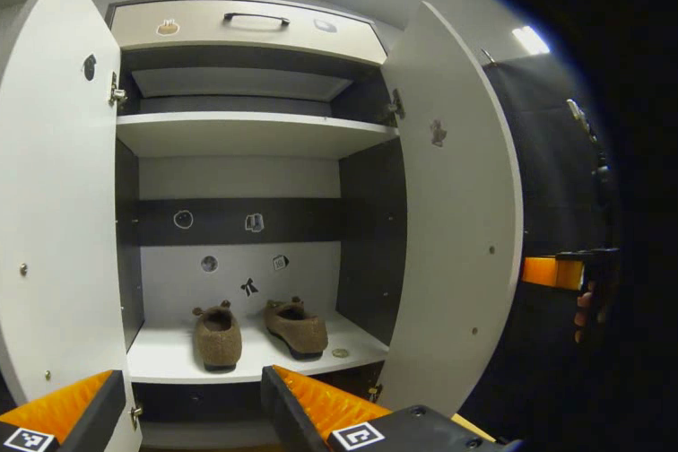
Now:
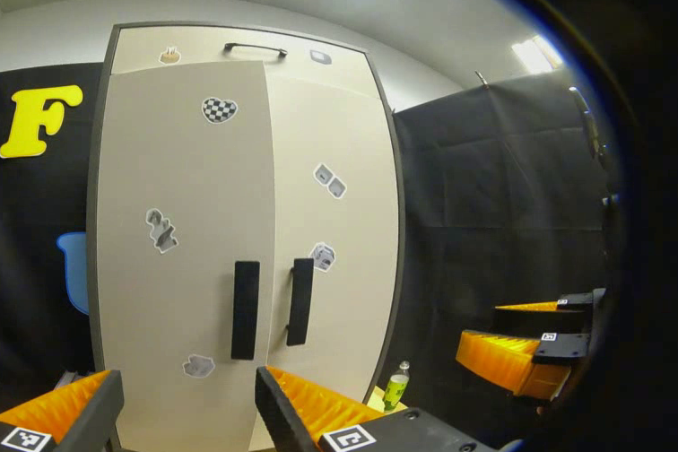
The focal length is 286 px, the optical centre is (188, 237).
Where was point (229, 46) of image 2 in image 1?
[228, 16]
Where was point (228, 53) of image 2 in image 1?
[228, 23]
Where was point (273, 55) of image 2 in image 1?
[275, 23]
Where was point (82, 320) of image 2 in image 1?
hidden
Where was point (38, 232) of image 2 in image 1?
hidden
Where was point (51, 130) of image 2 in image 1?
hidden
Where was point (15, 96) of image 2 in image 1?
hidden
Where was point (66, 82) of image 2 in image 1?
hidden
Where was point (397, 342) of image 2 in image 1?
hidden
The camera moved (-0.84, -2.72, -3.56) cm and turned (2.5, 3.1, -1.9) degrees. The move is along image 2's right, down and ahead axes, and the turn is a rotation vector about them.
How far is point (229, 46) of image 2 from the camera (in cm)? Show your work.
Match in image 1: (228, 16)
Lens distortion: too large to triangulate
Depth: about 44.9 cm
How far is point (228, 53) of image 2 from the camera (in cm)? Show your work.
Match in image 1: (228, 23)
Lens distortion: too large to triangulate
Depth: about 45.7 cm
